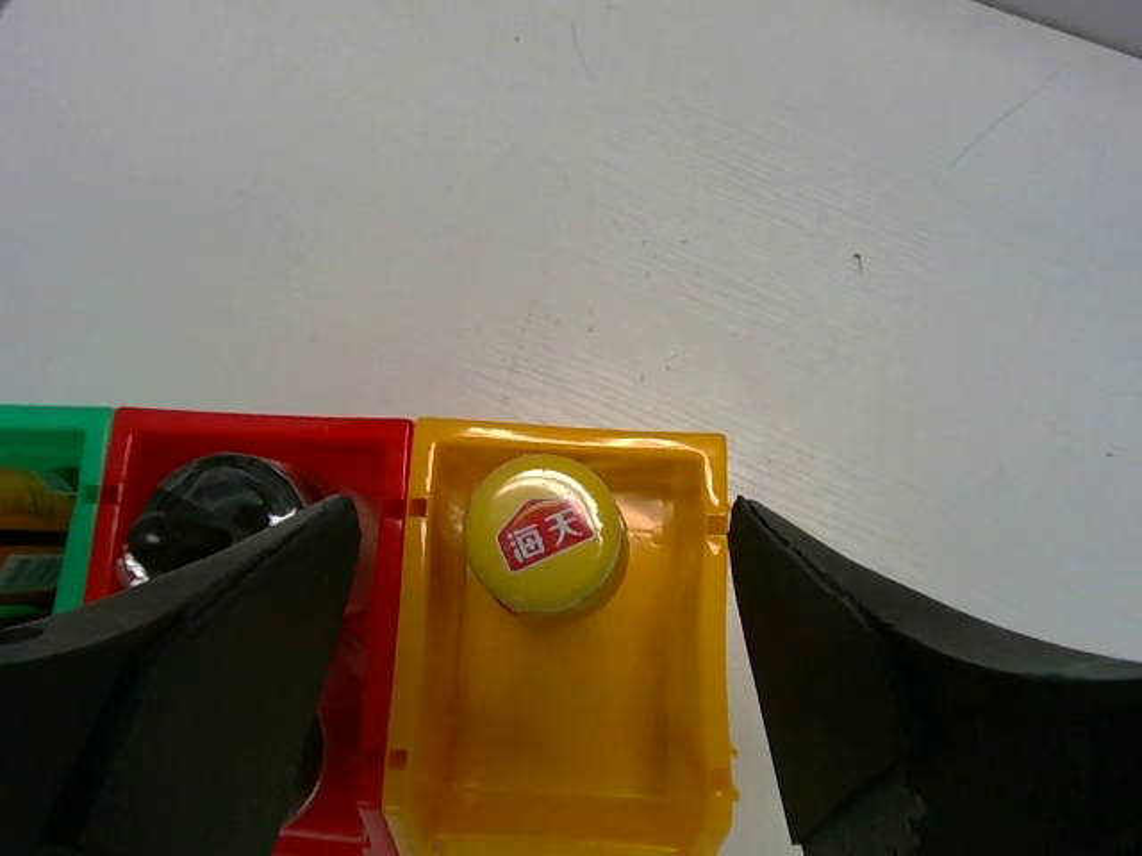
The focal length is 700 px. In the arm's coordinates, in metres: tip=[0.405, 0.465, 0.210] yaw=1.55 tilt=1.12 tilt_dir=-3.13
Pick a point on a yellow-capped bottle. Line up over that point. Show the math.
Yellow-capped bottle: pixel (545, 530)
Spot straight below the gripper: (559, 539)
Offset right in the picture ≈ -0.005 m
Offset up in the picture ≈ 0.003 m
Picture right, in the arm's axes = (cos(yaw), sin(yaw)) = (cos(1.55), sin(1.55)) = (0.021, 1.000)
Picture up, in the arm's axes = (-sin(yaw), cos(yaw)) = (-1.000, 0.021)
Move = offset right × picture right + offset up × picture up = -0.005 × (0.021, 1.000) + 0.003 × (-1.000, 0.021) = (-0.003, -0.005) m
Goal = tip + move = (0.405, 0.465) + (-0.003, -0.005) = (0.402, 0.460) m
Length of the move = √((-0.003)² + (-0.005)²) = 0.006 m
Already lined up (within 0.02 m)? 0.006 < 0.02, so yes
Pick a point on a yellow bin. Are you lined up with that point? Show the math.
Yellow bin: pixel (568, 735)
Spot straight below the gripper: (559, 539)
Offset right in the picture ≈ -0.004 m
Offset up in the picture ≈ -0.076 m
Picture right, in the arm's axes = (cos(yaw), sin(yaw)) = (cos(1.55), sin(1.55)) = (0.021, 1.000)
Picture up, in the arm's axes = (-sin(yaw), cos(yaw)) = (-1.000, 0.021)
Move = offset right × picture right + offset up × picture up = -0.004 × (0.021, 1.000) + (-0.076) × (-1.000, 0.021) = (0.076, -0.006) m
Goal = tip + move = (0.405, 0.465) + (0.076, -0.006) = (0.481, 0.459) m
Length of the move = √(0.076² + (-0.006)²) = 0.076 m
Lined up (within 0.02 m)? 0.076 ≥ 0.02, so no
